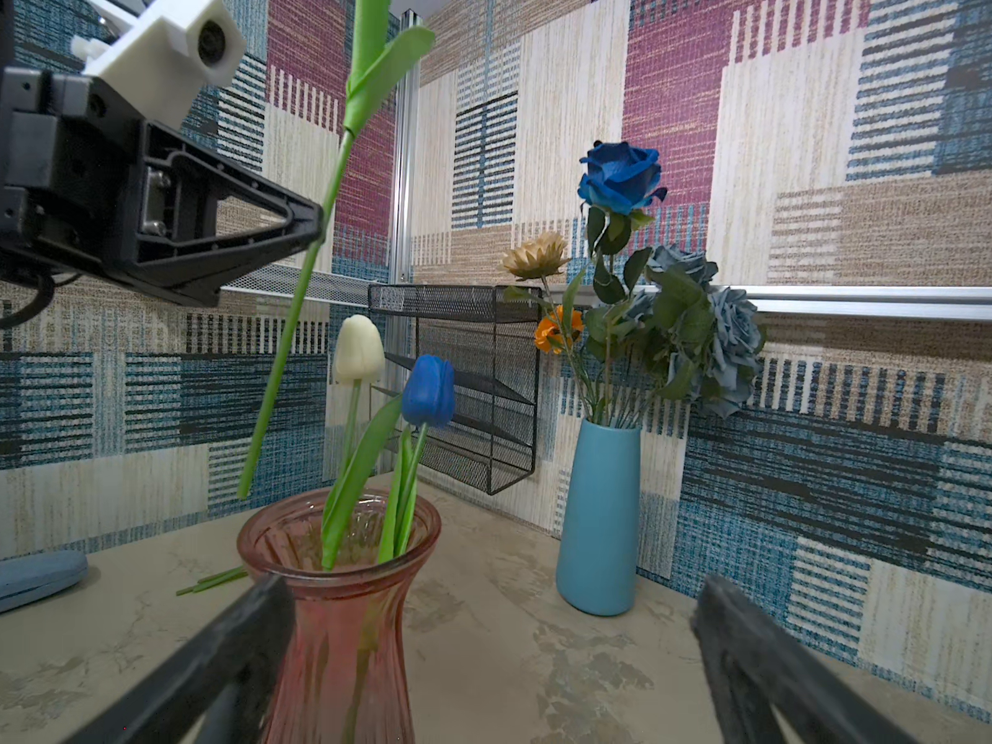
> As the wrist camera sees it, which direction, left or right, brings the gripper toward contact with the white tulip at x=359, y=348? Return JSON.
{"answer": "left"}
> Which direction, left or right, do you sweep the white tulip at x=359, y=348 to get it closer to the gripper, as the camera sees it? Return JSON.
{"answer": "right"}
